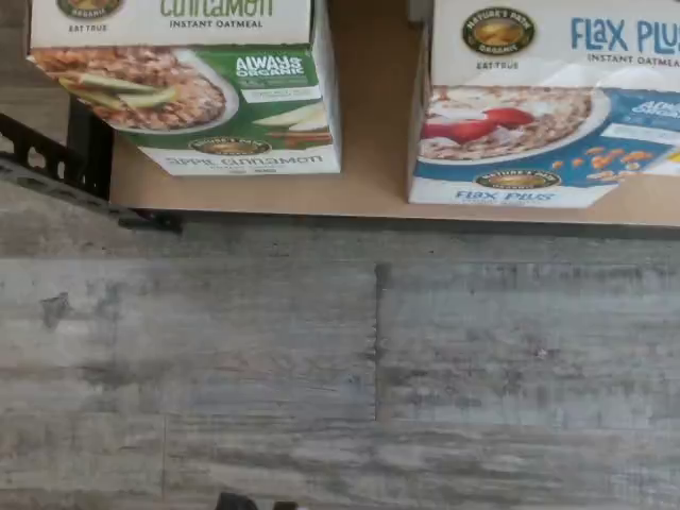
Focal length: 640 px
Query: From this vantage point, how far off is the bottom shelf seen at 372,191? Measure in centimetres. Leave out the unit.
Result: 47.0
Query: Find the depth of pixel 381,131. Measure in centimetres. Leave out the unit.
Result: 47.0
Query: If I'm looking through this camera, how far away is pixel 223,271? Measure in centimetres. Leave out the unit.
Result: 55.3
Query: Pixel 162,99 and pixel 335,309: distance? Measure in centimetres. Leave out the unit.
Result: 26.8
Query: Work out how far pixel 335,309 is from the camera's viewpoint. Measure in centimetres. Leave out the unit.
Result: 54.4
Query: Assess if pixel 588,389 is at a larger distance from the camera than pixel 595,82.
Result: Yep
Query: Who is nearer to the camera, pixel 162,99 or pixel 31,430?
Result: pixel 162,99
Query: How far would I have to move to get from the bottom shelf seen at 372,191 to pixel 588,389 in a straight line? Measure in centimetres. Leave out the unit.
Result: 24.2
